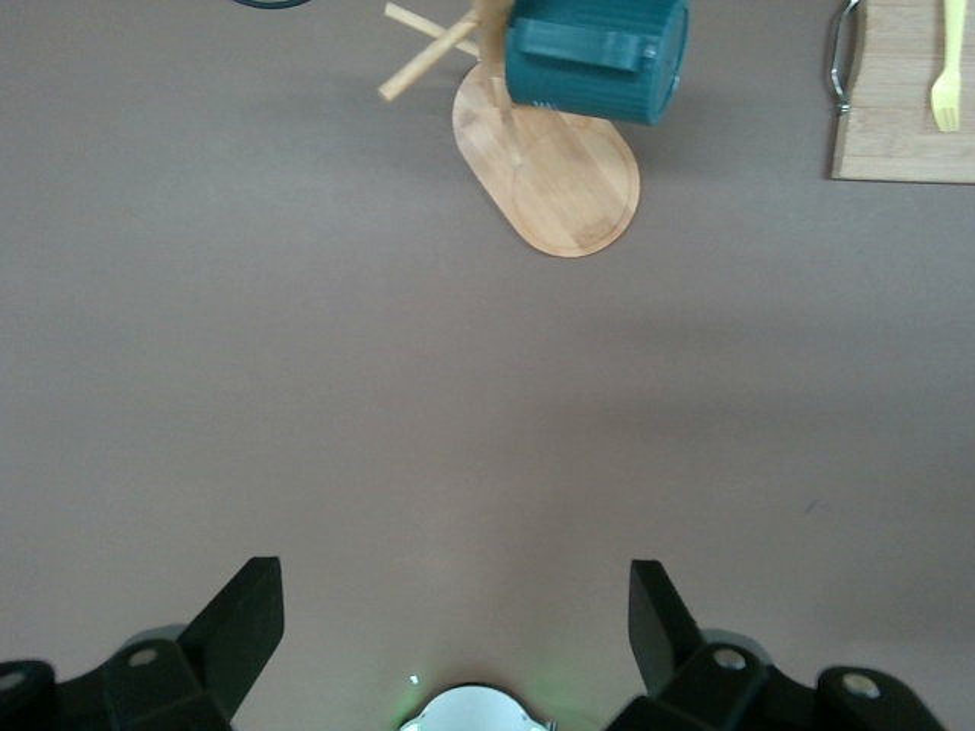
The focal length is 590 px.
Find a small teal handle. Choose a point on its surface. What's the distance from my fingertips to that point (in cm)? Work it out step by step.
Where the fingertips would meet: at (455, 595), depth ≈ 16.4 cm
Small teal handle: at (611, 49), depth ≈ 33.0 cm
Forward = object depth - fingertip depth = 33.0 - 16.4 = 16.6 cm
Right of the fingertips ≈ 7.7 cm
Down from the fingertips ≈ -24.4 cm
Total distance = √(forward² + right² + down²) = √(16.6² + 7.7² + (-24.4)²) = 30.5 cm
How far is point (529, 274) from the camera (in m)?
0.625
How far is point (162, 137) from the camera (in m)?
0.602
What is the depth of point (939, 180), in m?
0.583
